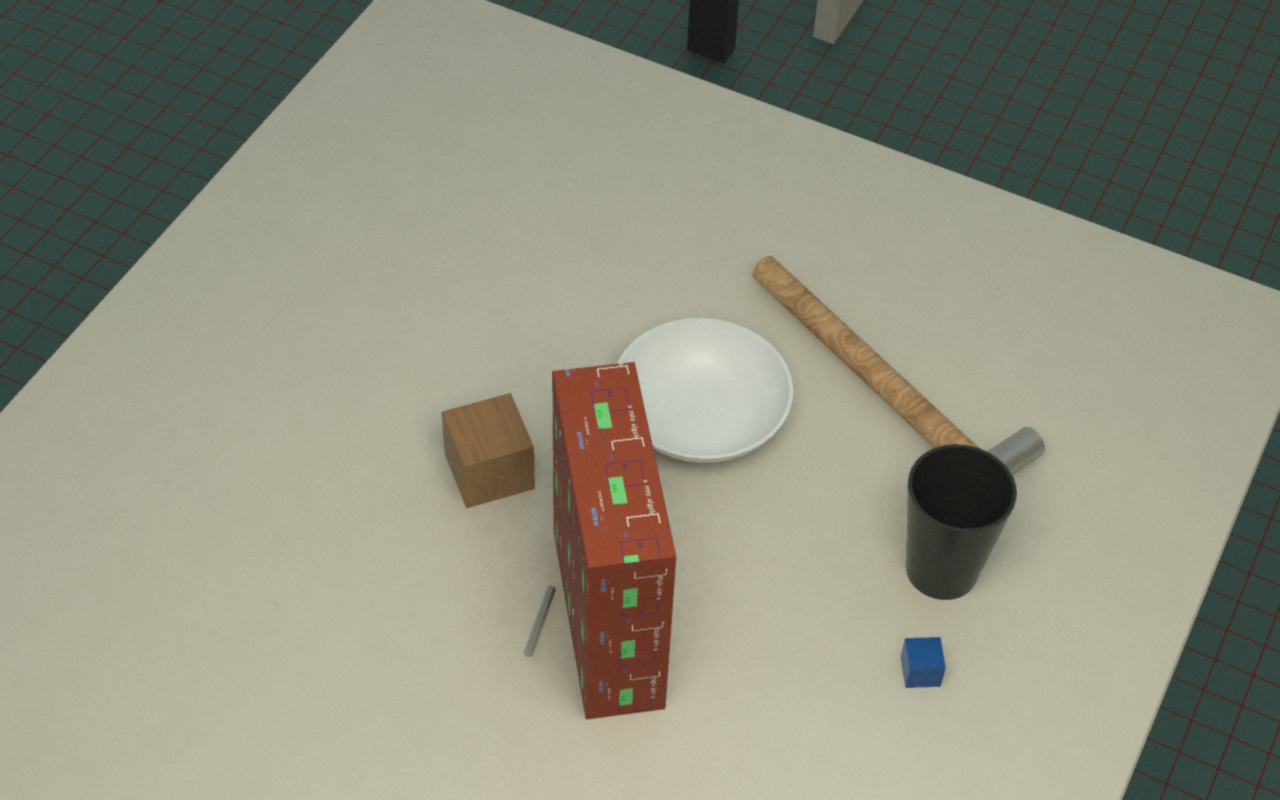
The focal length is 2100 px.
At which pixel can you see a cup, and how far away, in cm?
(958, 502), 161.9 cm

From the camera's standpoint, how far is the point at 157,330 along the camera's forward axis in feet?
5.805

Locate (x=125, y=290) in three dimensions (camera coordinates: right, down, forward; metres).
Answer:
(-0.441, -0.094, 1.796)

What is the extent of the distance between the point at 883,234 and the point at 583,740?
1.883ft

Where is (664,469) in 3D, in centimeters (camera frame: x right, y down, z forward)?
(2.0, 5.6, 169.2)

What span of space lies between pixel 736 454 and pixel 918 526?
6.78 inches

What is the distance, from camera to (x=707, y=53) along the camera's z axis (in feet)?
10.503

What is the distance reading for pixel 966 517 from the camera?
162.5 cm

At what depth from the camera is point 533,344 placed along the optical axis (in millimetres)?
1771

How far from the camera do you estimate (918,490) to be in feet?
5.222

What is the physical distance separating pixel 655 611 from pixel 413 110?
2.246ft

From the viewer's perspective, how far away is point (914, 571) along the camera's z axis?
5.284 feet

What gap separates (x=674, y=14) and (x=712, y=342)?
1.622 metres

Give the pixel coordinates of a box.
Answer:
[612,539]

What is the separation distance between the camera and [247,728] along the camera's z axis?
153.5 centimetres

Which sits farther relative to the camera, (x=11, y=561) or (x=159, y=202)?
(x=159, y=202)

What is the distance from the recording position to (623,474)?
4.716ft

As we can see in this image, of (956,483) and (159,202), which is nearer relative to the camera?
(956,483)

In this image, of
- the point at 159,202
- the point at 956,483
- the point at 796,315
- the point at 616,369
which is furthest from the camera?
the point at 159,202
